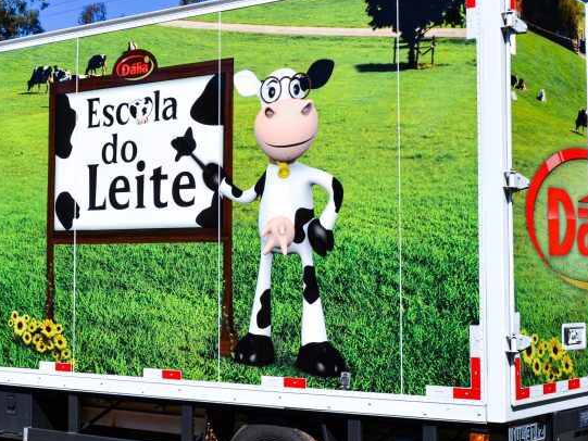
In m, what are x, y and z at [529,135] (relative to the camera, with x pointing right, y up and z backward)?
(1.35, 0.49, -6.59)

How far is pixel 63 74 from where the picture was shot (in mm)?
8448

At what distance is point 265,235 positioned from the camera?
7167mm

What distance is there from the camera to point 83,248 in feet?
26.8

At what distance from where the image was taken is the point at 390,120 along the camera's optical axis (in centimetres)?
667

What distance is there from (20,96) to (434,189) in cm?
369

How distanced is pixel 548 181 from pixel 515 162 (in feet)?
1.50

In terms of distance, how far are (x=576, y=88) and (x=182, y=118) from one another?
2574 mm

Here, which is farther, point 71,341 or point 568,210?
point 71,341

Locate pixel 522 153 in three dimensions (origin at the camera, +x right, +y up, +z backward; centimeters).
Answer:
(129, 38, -649)

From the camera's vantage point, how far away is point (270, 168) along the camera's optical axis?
7205 mm

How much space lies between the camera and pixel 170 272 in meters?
7.67

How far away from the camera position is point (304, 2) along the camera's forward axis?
709 cm

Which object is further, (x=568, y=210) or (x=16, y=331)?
(x=16, y=331)

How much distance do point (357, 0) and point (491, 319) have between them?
2.06 m

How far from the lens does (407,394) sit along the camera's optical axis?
6.51m

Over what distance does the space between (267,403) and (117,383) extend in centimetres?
134

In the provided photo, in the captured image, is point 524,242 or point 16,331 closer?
point 524,242

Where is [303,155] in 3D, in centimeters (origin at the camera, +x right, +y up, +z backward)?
(6, 40, -704)

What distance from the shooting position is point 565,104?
7000 millimetres

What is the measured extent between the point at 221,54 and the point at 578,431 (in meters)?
3.29
